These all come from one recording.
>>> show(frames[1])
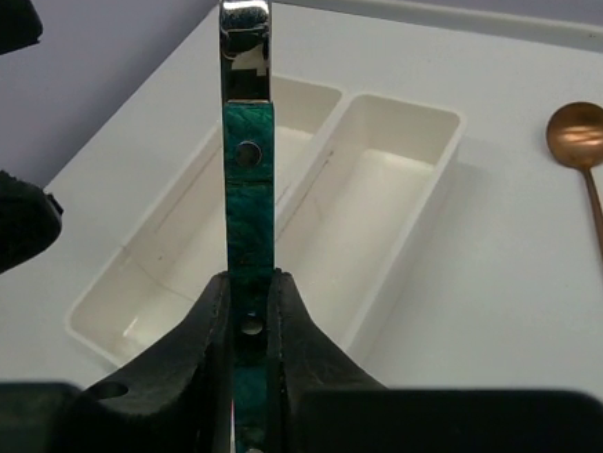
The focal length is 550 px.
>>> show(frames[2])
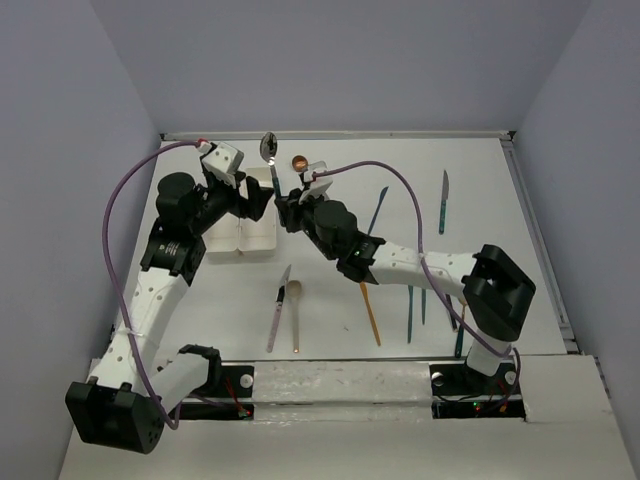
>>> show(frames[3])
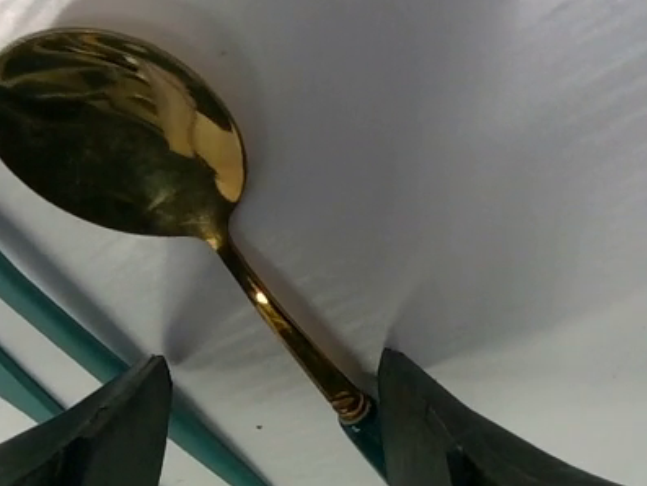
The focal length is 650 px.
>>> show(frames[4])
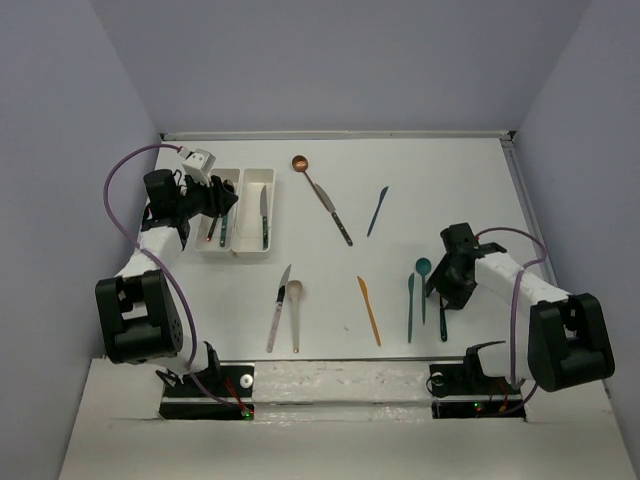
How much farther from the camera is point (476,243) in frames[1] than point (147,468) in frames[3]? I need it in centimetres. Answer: 28.4 cm.
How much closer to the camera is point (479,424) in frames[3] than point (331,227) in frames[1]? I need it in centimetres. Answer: 34.0 cm.
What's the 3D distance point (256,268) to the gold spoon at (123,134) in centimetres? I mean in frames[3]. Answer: 3.8 cm.
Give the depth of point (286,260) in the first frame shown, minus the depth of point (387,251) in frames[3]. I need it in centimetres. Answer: 29.6 cm.
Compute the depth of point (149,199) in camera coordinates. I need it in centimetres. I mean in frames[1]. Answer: 51.0 cm.
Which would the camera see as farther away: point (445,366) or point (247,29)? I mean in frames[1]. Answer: Point (445,366).
